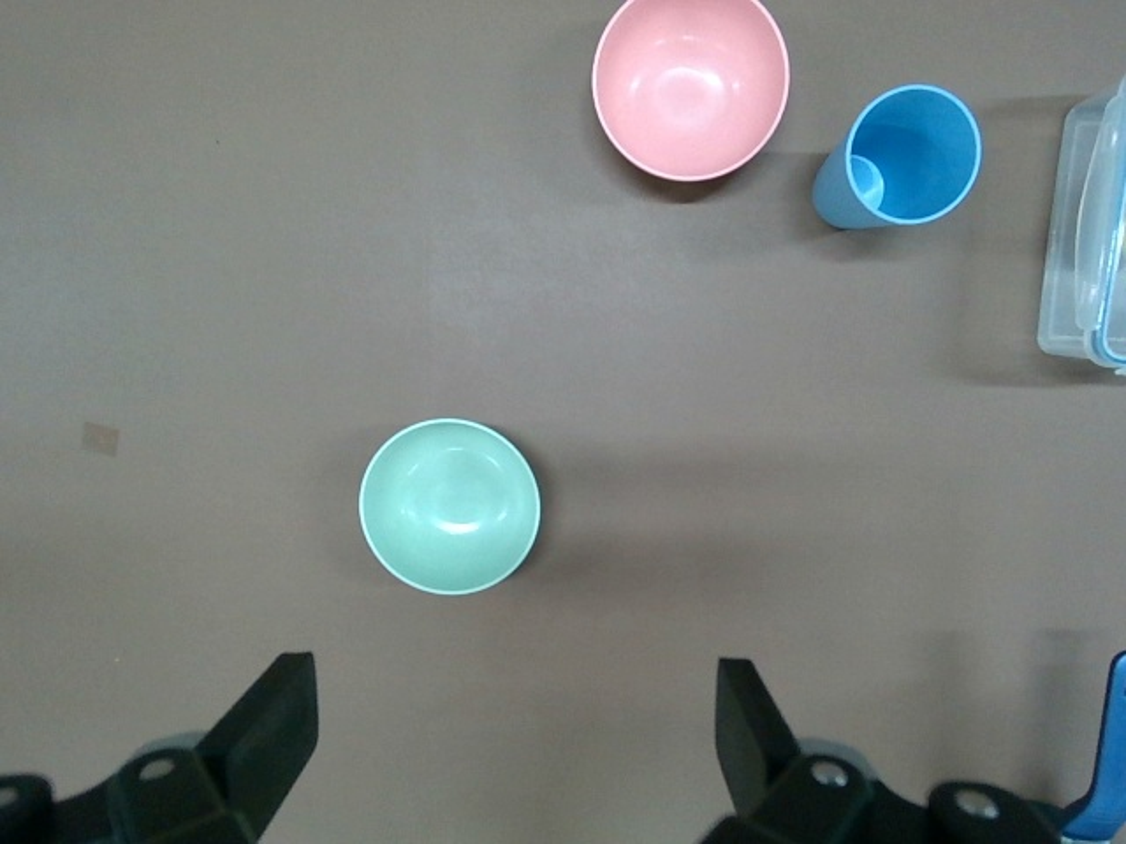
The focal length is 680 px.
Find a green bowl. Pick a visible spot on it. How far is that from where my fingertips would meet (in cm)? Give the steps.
Where the fingertips would meet: pixel (522, 672), depth ≈ 16.4 cm
Green bowl: pixel (447, 491), depth ≈ 55.9 cm
Ahead = object depth - fingertip depth = 55.9 - 16.4 = 39.5 cm
Right of the fingertips ≈ -8.7 cm
Down from the fingertips ≈ -0.5 cm
Straight-line distance = √(ahead² + right² + down²) = √(39.5² + (-8.7)² + (-0.5)²) = 40.4 cm
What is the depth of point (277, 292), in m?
0.546
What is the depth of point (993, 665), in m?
0.570
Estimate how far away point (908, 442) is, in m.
0.549
